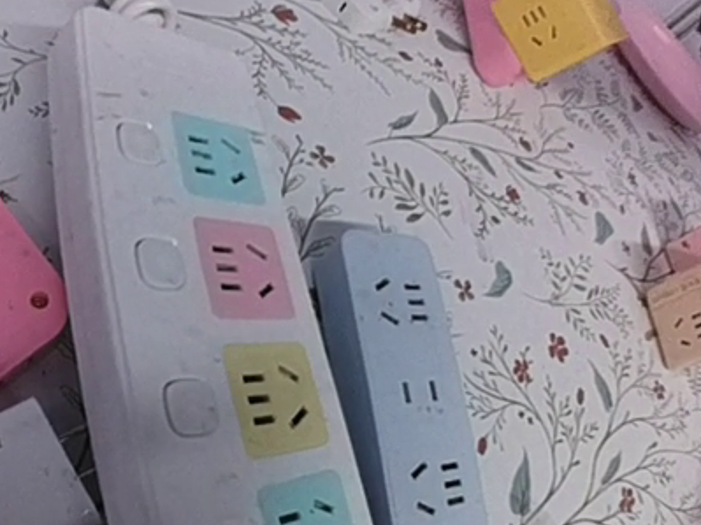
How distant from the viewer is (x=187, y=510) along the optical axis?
0.454ft

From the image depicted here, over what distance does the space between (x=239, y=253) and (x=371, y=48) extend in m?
0.20

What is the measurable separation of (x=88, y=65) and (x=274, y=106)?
11.0 centimetres

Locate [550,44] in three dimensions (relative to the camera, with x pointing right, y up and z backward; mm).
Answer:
(125, 135, -343)

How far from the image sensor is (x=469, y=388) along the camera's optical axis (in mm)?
263

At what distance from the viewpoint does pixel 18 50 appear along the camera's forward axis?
217mm

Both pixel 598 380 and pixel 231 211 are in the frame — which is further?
pixel 598 380

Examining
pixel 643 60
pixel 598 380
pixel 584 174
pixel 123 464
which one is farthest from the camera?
pixel 643 60

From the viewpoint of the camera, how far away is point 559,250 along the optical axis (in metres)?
0.35

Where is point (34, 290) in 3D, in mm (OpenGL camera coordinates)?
(-97, -8, -167)

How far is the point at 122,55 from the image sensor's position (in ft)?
0.62

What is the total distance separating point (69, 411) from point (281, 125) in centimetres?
16.1

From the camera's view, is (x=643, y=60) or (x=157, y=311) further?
(x=643, y=60)

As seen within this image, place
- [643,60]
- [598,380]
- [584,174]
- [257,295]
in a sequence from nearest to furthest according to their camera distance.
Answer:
[257,295] → [598,380] → [584,174] → [643,60]

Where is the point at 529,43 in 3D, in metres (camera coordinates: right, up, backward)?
(0.114, 0.138, -0.351)

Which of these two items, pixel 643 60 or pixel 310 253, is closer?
pixel 310 253

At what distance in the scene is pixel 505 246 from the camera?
31.9cm

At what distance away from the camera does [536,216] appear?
34.8 cm

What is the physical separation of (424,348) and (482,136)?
0.590 feet

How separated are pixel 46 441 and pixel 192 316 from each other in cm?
5.5

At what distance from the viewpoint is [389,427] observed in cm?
19.9

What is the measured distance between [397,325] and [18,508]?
143mm

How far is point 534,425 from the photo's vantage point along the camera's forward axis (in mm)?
275
